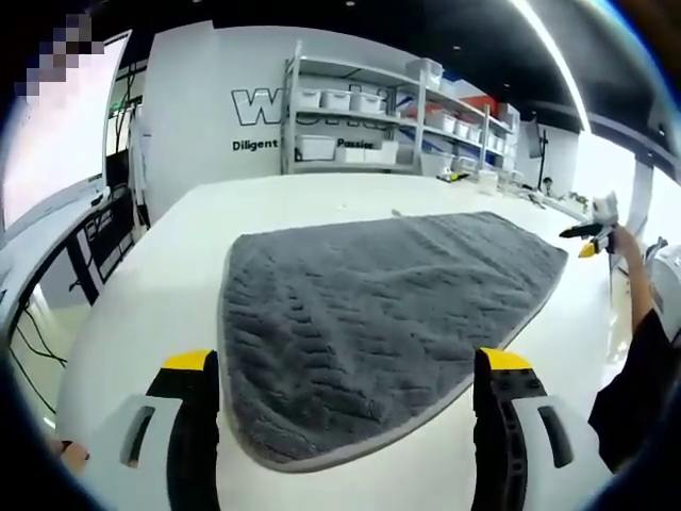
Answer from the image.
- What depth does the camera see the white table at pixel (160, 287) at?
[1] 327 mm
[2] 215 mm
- 2
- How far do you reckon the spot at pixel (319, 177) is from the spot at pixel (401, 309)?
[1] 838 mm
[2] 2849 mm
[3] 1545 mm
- 1
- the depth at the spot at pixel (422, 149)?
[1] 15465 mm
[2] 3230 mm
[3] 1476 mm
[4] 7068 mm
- 2
